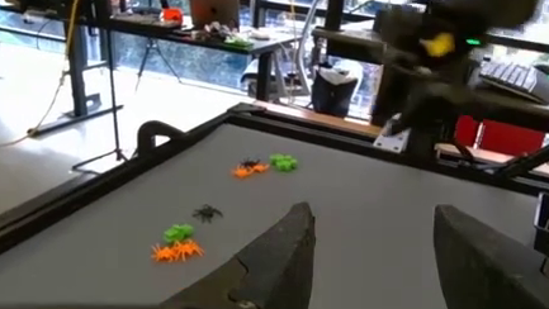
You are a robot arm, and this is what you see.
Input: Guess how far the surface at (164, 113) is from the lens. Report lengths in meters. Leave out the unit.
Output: 3.11
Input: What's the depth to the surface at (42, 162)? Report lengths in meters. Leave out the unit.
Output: 2.30
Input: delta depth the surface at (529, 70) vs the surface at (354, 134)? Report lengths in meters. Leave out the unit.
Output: 0.40
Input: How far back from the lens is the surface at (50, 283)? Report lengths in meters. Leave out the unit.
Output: 0.39
